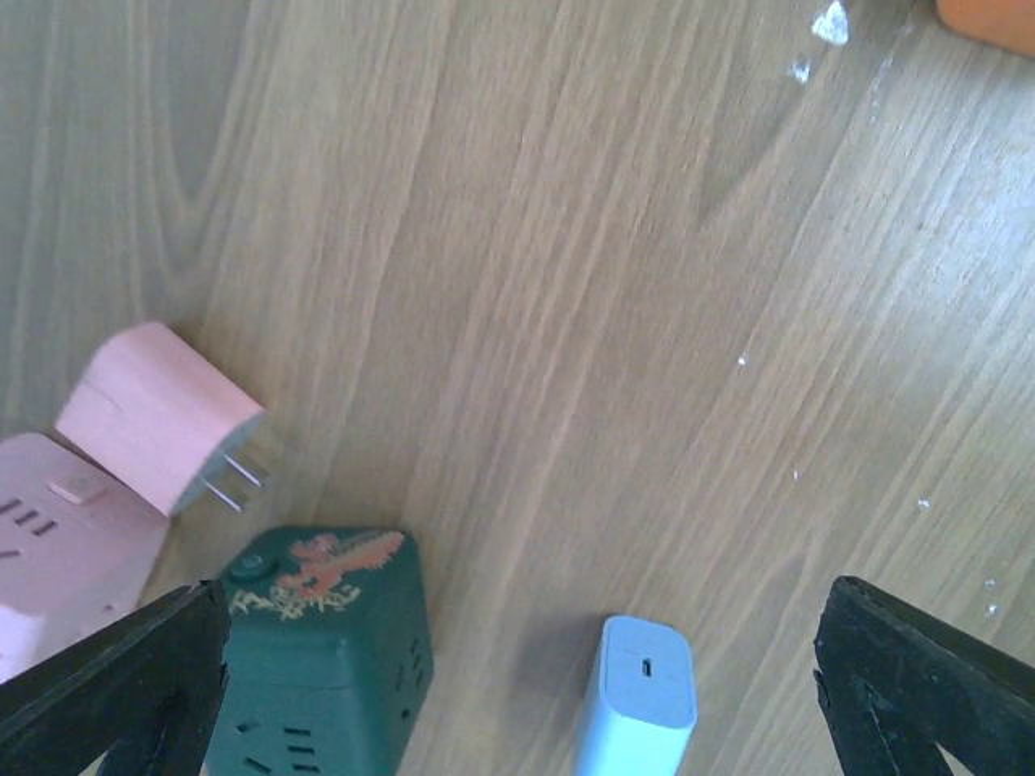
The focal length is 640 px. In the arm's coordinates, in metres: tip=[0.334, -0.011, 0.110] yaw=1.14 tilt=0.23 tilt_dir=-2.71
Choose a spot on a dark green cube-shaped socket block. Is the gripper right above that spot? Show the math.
Dark green cube-shaped socket block: at (324, 647)
Where the gripper would land: (576, 413)
Offset right in the picture ≈ -0.058 m
Offset up in the picture ≈ -0.046 m
Picture right, in the arm's axes = (cos(yaw), sin(yaw)) = (cos(1.14), sin(1.14)) = (0.418, 0.909)
Picture up, in the arm's axes = (-sin(yaw), cos(yaw)) = (-0.909, 0.418)
Move = offset right × picture right + offset up × picture up = -0.058 × (0.418, 0.909) + (-0.046) × (-0.909, 0.418) = (0.018, -0.072) m
New position = tip + move = (0.334, -0.011) + (0.018, -0.072) = (0.352, -0.083) m
Distance to move = √(0.018² + (-0.072)²) = 0.074 m
Lined up (within 0.02 m)? 0.074 ≥ 0.02, so no
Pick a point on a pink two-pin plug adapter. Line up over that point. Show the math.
Pink two-pin plug adapter: at (154, 417)
Where the gripper would land: (576, 413)
Offset right in the picture ≈ -0.117 m
Offset up in the picture ≈ 0.003 m
Picture right, in the arm's axes = (cos(yaw), sin(yaw)) = (cos(1.14), sin(1.14)) = (0.418, 0.909)
Picture up, in the arm's axes = (-sin(yaw), cos(yaw)) = (-0.909, 0.418)
Move = offset right × picture right + offset up × picture up = -0.117 × (0.418, 0.909) + 0.003 × (-0.909, 0.418) = (-0.052, -0.105) m
New position = tip + move = (0.334, -0.011) + (-0.052, -0.105) = (0.282, -0.116) m
Distance to move = √((-0.052)² + (-0.105)²) = 0.117 m
Lined up to begin with (within 0.02 m)? 0.117 ≥ 0.02, so no
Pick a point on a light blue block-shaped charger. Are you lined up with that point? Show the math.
Light blue block-shaped charger: at (641, 687)
Where the gripper would land: (576, 413)
Offset right in the picture ≈ 0.022 m
Offset up in the picture ≈ -0.071 m
Picture right, in the arm's axes = (cos(yaw), sin(yaw)) = (cos(1.14), sin(1.14)) = (0.418, 0.909)
Picture up, in the arm's axes = (-sin(yaw), cos(yaw)) = (-0.909, 0.418)
Move = offset right × picture right + offset up × picture up = 0.022 × (0.418, 0.909) + (-0.071) × (-0.909, 0.418) = (0.074, -0.010) m
New position = tip + move = (0.334, -0.011) + (0.074, -0.010) = (0.408, -0.021) m
Distance to move = √(0.074² + (-0.010)²) = 0.075 m
Lined up (within 0.02 m)? 0.075 ≥ 0.02, so no
